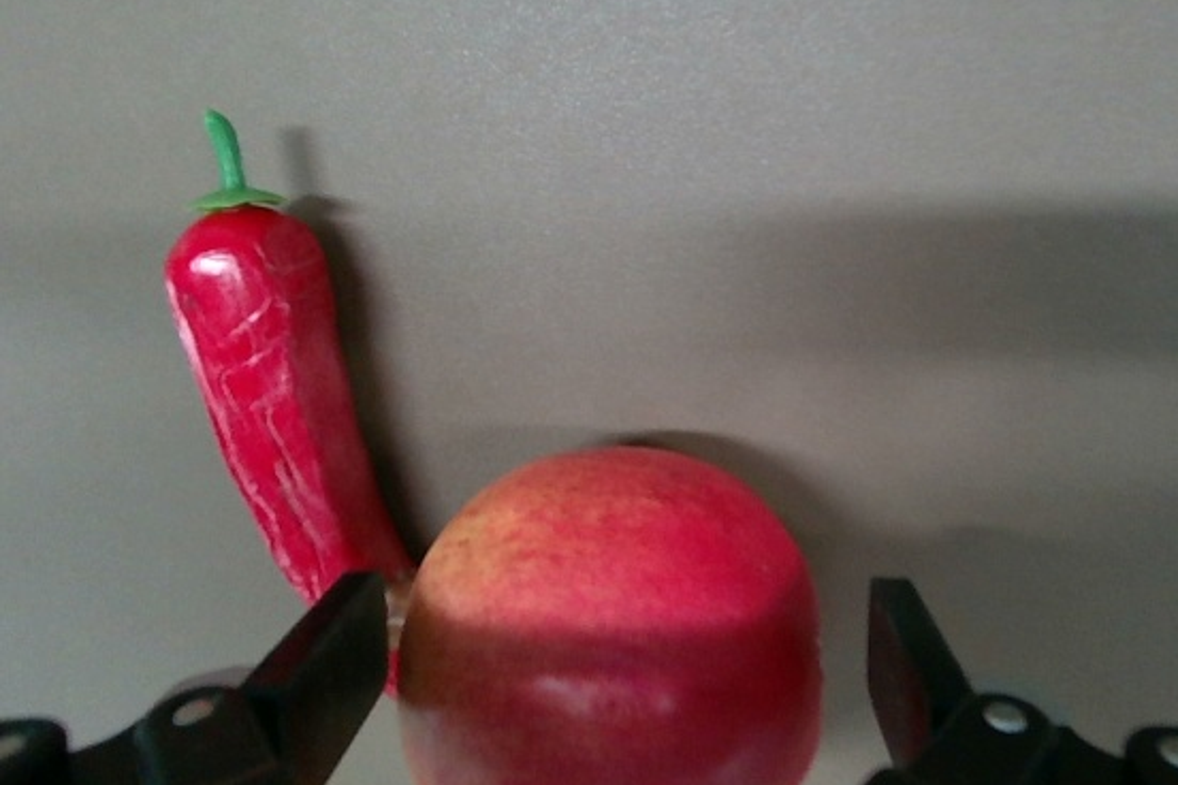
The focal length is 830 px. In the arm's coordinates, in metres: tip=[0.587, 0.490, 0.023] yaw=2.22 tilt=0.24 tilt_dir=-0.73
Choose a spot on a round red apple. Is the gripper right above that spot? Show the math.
Round red apple: at (609, 632)
Going straight down, the gripper lands at: (634, 596)
Offset right in the picture ≈ 0.007 m, ignoring height (the point only appears left of the landing spot because of the viewpoint)
Offset up in the picture ≈ 0.015 m, ignoring height (the point only appears below the landing spot because of the viewpoint)
Picture right, in the arm's axes = (cos(yaw), sin(yaw)) = (cos(2.22), sin(2.22)) = (-0.605, 0.797)
Picture up, in the arm's axes = (-sin(yaw), cos(yaw)) = (-0.797, -0.605)
Move = offset right × picture right + offset up × picture up = 0.007 × (-0.605, 0.797) + 0.015 × (-0.797, -0.605) = (-0.016, -0.003) m
New position = tip + move = (0.587, 0.490) + (-0.016, -0.003) = (0.571, 0.487) m
Distance to move = √((-0.016)² + (-0.003)²) = 0.016 m
Lined up (within 0.02 m)? 0.016 < 0.02, so yes
